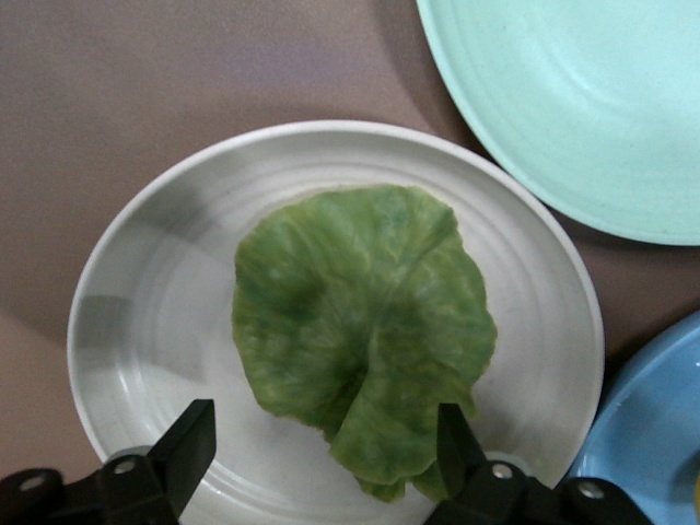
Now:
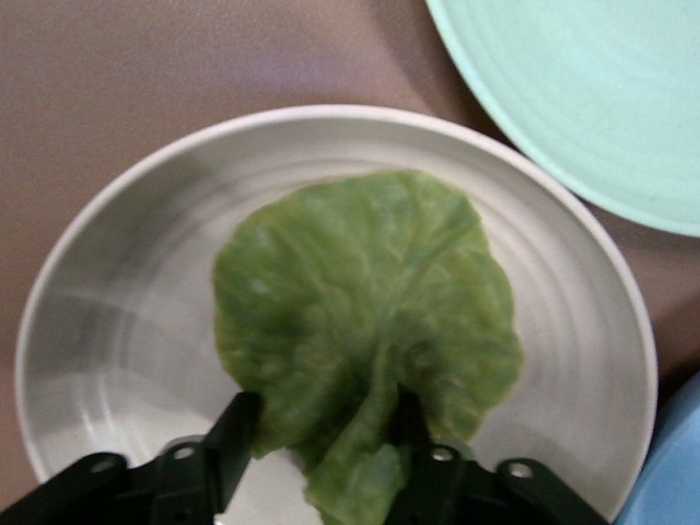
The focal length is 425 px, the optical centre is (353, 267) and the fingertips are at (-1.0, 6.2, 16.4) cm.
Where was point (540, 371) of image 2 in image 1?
[512, 344]
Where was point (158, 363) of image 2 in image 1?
[181, 335]
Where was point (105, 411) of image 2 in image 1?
[137, 376]
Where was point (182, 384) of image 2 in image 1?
[201, 354]
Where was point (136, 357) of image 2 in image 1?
[163, 329]
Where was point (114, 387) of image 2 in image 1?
[144, 356]
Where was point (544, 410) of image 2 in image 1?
[515, 378]
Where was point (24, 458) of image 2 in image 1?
[74, 412]
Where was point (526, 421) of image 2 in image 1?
[501, 388]
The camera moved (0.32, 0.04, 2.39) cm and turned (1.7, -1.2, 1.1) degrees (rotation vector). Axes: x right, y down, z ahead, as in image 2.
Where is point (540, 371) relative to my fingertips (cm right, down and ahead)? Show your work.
In image 1: (512, 344)
Lens distortion: small, but the point shifts too little to triangulate reliably
Depth by eye ≈ 14.6 cm
Right of the camera = (x - centre x) * depth / focal length = (540 - 353) * 14.6 / 425 = 6.4 cm
Down from the camera = (y - centre y) * depth / focal length = (371 - 267) * 14.6 / 425 = 3.6 cm
Offset = (right, down, depth) - fingertips = (6.4, 3.6, 14.6) - (-1.0, 6.2, 16.4) = (7.4, -2.6, -1.8) cm
If I closed now, would that point be between the fingertips? no
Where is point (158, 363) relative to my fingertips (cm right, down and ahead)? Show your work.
In image 1: (181, 335)
Lens distortion: small
Corrected for the turn = (181, 335) rotated by (-1.7, 1.2, -1.1) degrees = (192, 351)
Shift in x = 192 - 158 = 34 px
Pixels from centre = 192 - 353 = -161 px
Depth = (focal length * move right - pixels from centre * move ahead) / shift = (425 * 0.32 - (-161) * 2.39) / 34 = (136 - (-384.79)) / 34 = 520.79 / 34 = 15.3 cm
Right of the camera = (x - centre x) * depth / focal length = (158 - 353) * 15.3 / 425 = -7.0 cm
Down from the camera = (y - centre y) * depth / focal length = (363 - 267) * 15.3 / 425 = 3.5 cm
Offset = (right, down, depth) - fingertips = (-7.0, 3.5, 15.3) - (-1.0, 6.2, 16.4) = (-6.0, -2.7, -1.1) cm
If I closed now, would that point be between the fingertips? no
